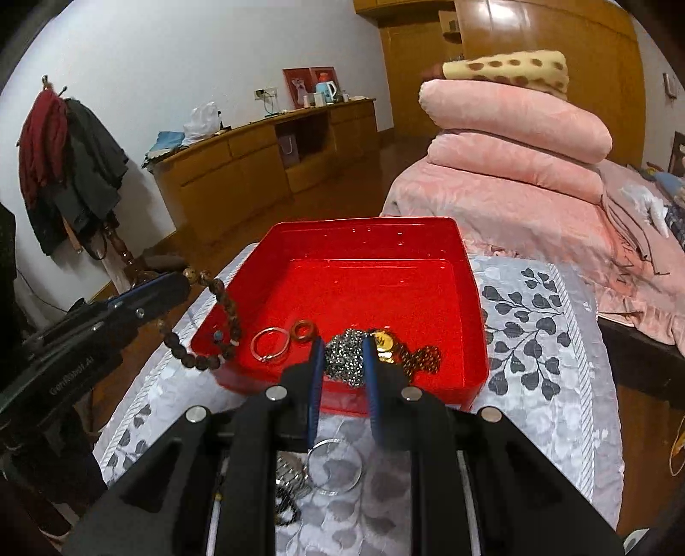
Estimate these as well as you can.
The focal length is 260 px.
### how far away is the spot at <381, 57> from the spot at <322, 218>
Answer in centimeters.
309.1 cm

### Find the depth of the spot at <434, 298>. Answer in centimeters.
29.7 cm

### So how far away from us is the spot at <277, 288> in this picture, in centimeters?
35.4 cm

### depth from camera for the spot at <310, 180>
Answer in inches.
75.5 in

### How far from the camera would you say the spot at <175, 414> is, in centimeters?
21.4 cm

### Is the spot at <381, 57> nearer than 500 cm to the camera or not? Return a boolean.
True

